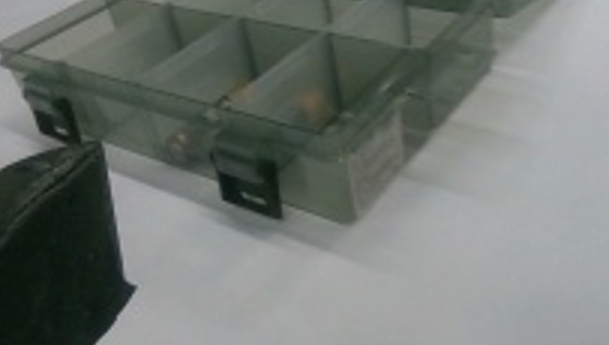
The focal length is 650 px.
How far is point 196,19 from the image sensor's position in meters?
0.318

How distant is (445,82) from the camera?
26.5 centimetres

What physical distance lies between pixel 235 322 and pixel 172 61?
119 millimetres

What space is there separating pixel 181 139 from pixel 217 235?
0.044m

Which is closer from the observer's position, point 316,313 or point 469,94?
point 316,313

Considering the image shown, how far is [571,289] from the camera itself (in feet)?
0.629

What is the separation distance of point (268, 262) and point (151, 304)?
41 millimetres

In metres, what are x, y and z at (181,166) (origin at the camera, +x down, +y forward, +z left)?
(-0.002, 0.281, 0.051)

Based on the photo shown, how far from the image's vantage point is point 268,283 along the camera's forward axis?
0.221m

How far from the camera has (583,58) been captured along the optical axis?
0.298 meters

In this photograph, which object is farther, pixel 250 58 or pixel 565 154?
pixel 250 58

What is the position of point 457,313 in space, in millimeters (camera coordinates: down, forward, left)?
(43, 194, -47)

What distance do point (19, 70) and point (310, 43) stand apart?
0.459ft

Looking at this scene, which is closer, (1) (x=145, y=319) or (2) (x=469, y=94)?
(1) (x=145, y=319)

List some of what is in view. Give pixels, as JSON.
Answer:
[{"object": "box", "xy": [265, 76]}]

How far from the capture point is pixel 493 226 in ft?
0.725

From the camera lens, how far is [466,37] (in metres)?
0.261

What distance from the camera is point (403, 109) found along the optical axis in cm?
24.2
